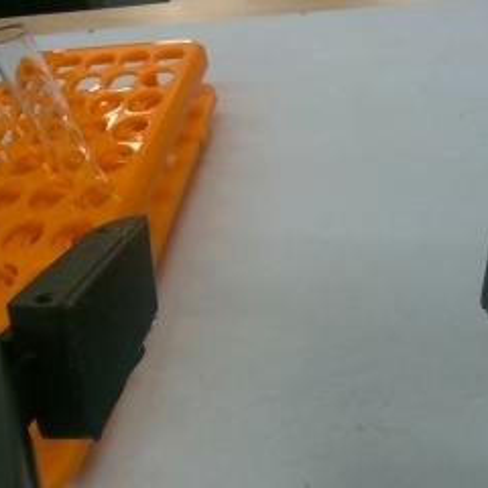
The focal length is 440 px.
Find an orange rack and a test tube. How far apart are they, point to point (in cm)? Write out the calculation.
Orange rack: pixel (137, 94), depth ≈ 23.4 cm
Test tube: pixel (9, 45), depth ≈ 14.0 cm
Gap across the image ≈ 1.8 cm
Depth gap = 23.4 − 14.0 = 9.4 cm
Straight-line distance = √(gap across the image² + depth gap²) = √(1.8² + 9.4²) = 9.6 cm
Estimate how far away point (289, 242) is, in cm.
21.9
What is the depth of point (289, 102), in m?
0.296
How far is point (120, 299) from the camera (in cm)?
8.2
